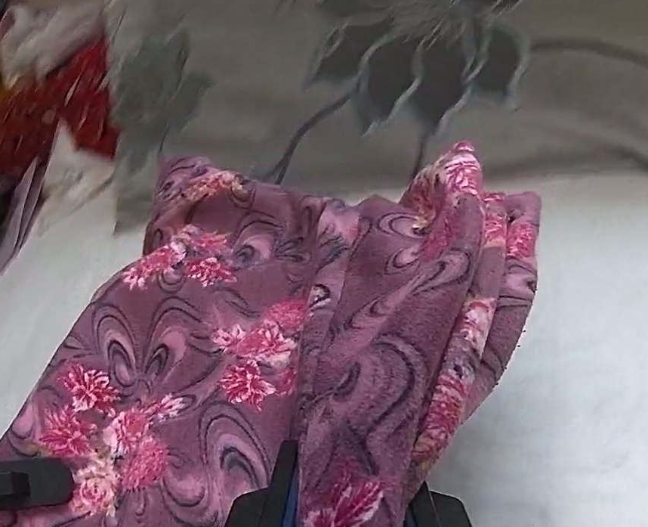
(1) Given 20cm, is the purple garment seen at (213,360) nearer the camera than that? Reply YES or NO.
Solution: YES.
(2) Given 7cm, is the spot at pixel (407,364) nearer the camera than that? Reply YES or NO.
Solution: NO.
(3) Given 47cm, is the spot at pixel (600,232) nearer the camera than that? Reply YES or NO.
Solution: YES.
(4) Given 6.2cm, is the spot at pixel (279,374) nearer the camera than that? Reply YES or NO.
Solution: NO.
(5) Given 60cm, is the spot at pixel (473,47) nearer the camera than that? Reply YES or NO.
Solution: YES.
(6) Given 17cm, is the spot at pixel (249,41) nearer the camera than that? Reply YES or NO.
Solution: NO.
